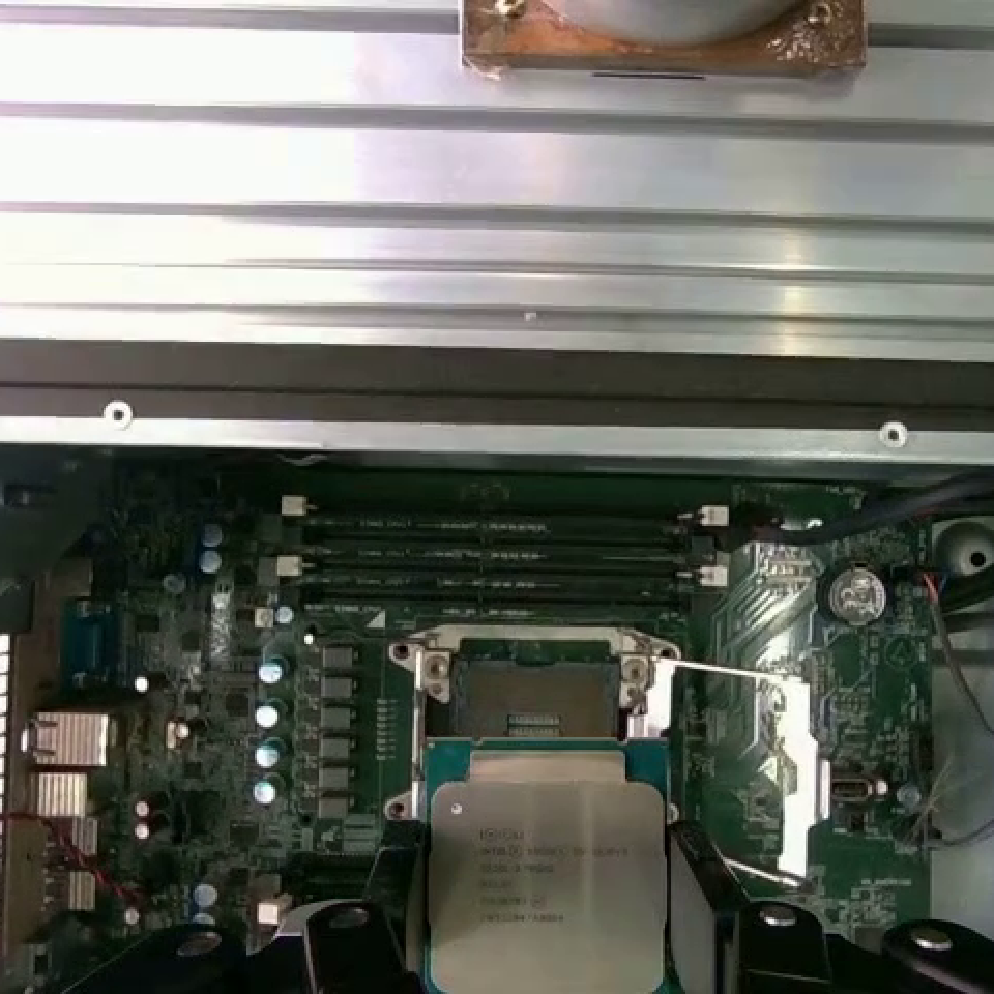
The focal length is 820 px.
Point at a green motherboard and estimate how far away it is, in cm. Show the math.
Location: (264, 589)
Edges: (54, 700), (928, 700)
Span in pixels = 928 - 54 = 874 px
Actual span ≈ 30.3 cm
Depth = focal length · actual span / span in pixels = 820 · 30.3 / 874 = 28.4 cm
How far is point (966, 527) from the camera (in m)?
0.31
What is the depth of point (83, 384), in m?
0.14
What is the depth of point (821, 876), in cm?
28.9
